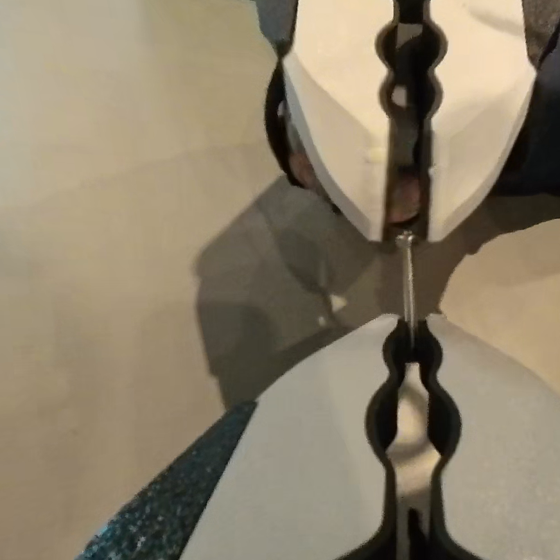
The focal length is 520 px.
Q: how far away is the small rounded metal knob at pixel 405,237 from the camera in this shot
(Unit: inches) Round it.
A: 5
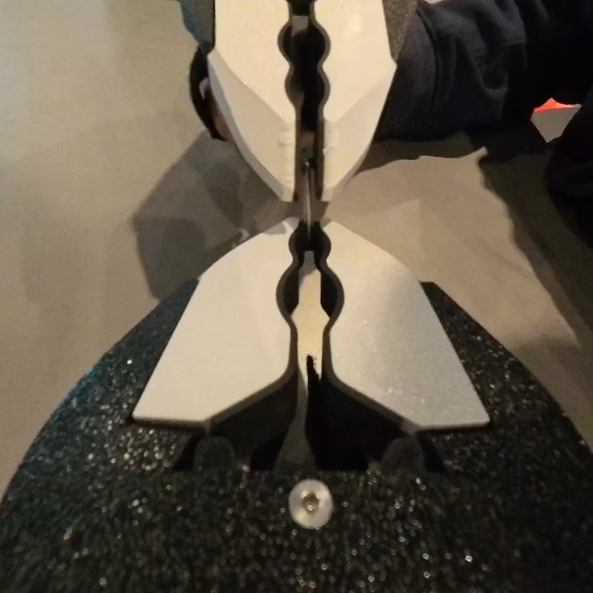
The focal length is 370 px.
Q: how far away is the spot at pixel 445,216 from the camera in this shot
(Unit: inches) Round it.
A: 9
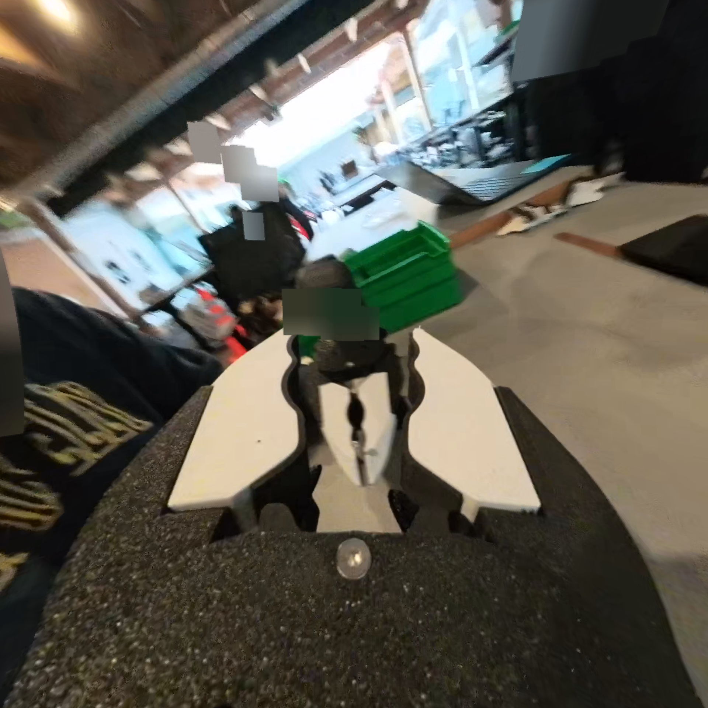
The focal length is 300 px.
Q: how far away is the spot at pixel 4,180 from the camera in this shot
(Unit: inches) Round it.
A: 137
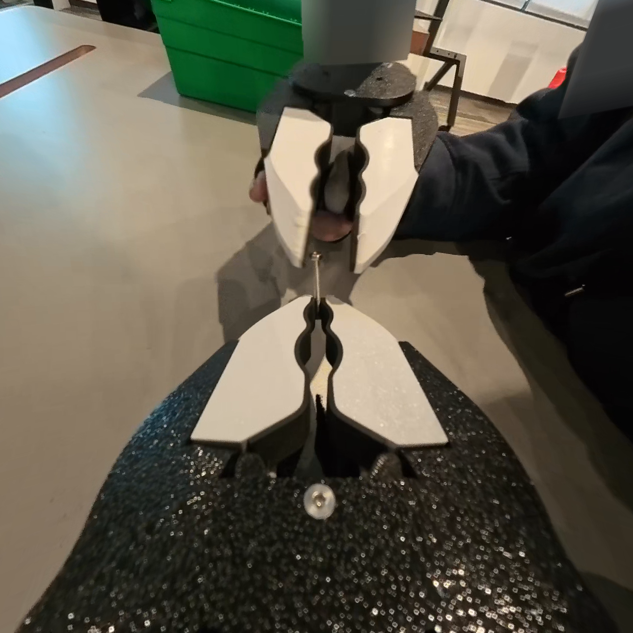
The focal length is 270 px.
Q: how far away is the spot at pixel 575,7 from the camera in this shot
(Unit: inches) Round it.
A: 102
